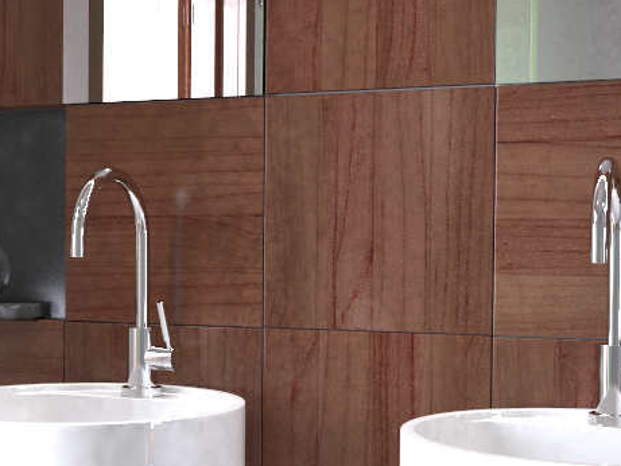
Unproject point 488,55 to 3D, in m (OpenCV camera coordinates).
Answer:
(0.22, -0.22, 1.54)

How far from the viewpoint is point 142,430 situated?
131 centimetres

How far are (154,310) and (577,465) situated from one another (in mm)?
773

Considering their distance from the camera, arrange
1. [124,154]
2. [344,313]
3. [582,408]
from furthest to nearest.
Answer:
[124,154]
[344,313]
[582,408]

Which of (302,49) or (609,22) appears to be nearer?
(609,22)

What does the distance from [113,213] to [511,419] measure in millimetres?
643

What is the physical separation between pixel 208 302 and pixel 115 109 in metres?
0.31

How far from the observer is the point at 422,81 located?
1564 mm

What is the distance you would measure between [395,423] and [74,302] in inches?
20.1

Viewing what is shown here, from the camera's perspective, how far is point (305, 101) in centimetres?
162

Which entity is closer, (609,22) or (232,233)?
(609,22)

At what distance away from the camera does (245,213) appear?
64.8 inches

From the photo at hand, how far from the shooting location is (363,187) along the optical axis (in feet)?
5.22

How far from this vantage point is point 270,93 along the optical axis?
1640 mm

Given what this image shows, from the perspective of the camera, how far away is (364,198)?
159 cm

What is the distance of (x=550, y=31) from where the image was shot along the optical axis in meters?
1.51

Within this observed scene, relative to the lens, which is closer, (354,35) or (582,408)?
(582,408)

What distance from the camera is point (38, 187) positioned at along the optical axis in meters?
1.90

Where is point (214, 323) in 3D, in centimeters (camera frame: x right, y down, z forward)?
(-13, 13, 166)

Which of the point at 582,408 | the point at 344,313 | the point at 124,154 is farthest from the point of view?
the point at 124,154

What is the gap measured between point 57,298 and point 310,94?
562 millimetres

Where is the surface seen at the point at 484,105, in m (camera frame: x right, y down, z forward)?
(0.22, -0.16, 1.54)

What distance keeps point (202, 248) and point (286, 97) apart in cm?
24
